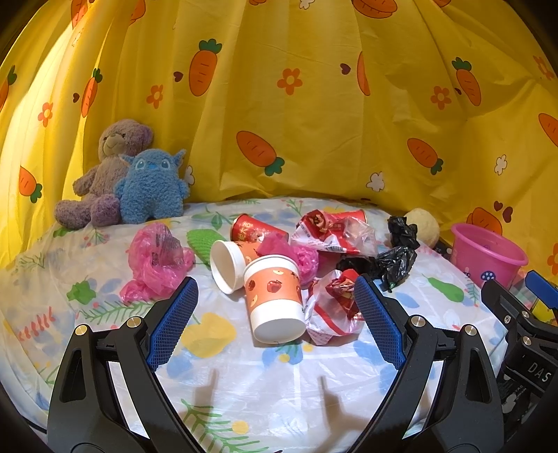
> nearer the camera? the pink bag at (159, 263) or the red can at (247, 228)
the pink bag
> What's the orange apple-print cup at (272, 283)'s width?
5.8cm
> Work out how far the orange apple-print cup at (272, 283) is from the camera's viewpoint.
21.1cm
